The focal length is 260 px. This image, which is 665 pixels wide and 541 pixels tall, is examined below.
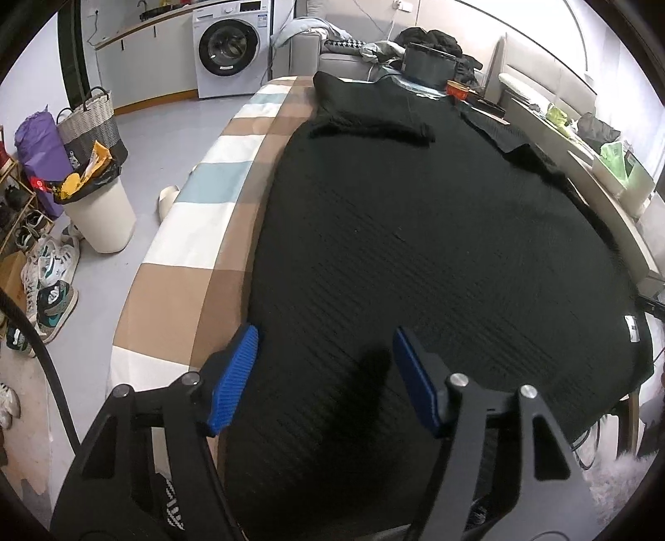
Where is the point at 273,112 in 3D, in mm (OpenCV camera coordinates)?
(-76, -234, 339)

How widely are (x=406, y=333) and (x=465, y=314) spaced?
2.60 inches

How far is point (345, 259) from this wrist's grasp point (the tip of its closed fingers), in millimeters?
50

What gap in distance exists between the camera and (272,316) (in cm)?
13.2

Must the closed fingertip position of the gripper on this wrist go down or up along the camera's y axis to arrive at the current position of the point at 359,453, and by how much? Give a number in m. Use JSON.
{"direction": "down", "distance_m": 0.049}

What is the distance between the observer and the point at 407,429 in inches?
4.01

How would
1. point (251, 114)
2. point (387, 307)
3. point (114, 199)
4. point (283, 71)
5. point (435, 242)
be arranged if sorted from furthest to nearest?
point (283, 71)
point (114, 199)
point (251, 114)
point (435, 242)
point (387, 307)

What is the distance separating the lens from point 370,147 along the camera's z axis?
0.25 metres

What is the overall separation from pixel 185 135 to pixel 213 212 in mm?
1616

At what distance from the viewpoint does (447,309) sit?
14.3cm

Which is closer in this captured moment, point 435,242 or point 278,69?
point 435,242

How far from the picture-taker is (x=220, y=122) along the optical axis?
1.43 m

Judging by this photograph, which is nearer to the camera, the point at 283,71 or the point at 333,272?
the point at 333,272

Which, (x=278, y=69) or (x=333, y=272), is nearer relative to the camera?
(x=333, y=272)

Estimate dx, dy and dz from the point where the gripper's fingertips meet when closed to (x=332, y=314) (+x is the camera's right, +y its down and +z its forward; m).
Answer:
(0.005, -0.010, 0.005)

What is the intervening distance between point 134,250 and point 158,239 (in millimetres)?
859

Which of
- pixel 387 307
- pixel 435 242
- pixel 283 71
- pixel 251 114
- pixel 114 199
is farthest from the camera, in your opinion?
pixel 283 71

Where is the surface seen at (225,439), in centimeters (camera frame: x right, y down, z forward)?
(-4.8, 8.3, 9.9)

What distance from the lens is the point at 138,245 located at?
2.645ft

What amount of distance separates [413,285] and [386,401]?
0.07 meters

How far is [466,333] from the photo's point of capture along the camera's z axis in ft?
0.44

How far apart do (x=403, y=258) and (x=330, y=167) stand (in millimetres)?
109

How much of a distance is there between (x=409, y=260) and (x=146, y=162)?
5.165ft

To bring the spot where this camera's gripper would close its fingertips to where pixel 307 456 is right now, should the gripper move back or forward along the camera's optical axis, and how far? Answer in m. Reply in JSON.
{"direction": "back", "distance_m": 0.038}

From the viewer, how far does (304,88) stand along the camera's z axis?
436mm

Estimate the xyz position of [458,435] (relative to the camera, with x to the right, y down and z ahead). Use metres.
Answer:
(0.033, 0.042, 0.048)

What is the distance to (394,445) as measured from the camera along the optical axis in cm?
9.7
